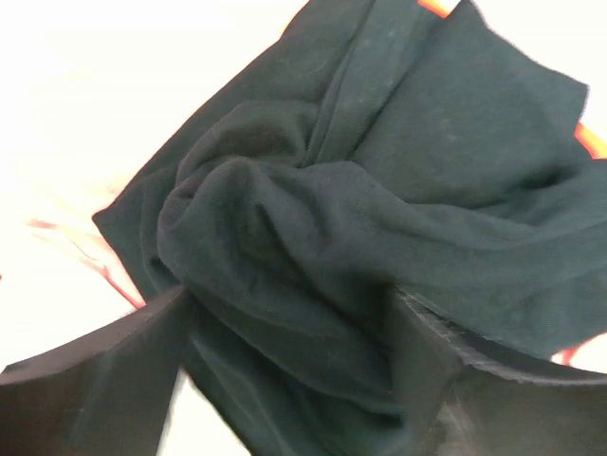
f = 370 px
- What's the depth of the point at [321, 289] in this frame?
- 12.9cm
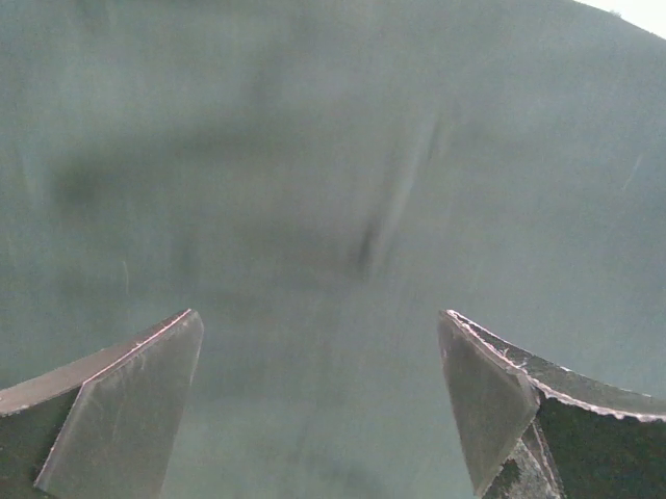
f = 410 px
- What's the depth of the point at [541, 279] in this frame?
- 26.7cm
